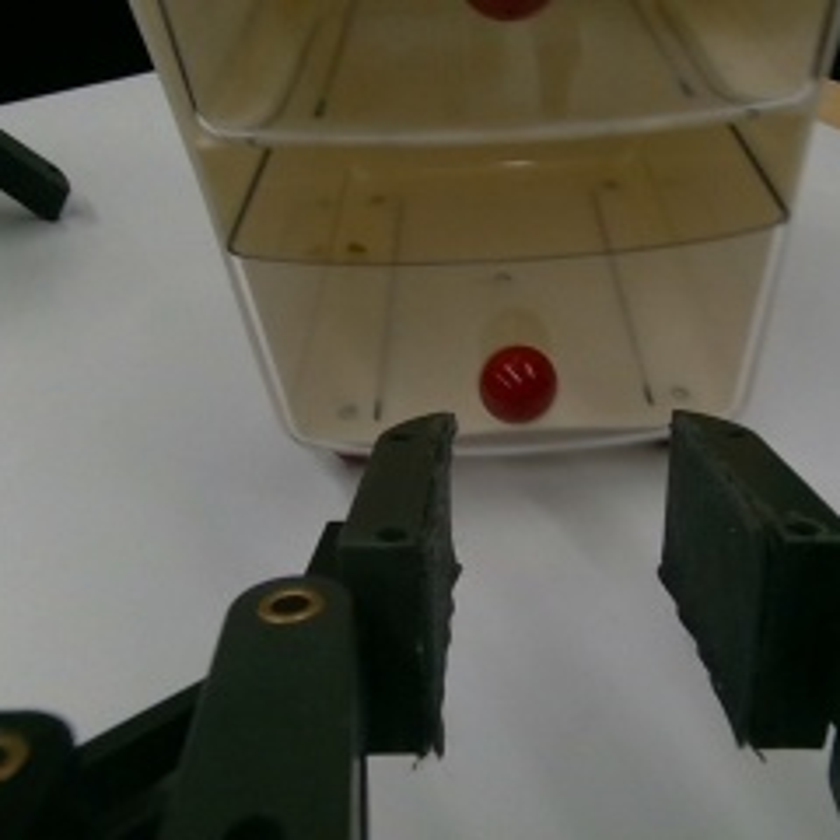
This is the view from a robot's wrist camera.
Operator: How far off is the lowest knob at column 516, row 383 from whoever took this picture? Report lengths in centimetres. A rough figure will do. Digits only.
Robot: 17
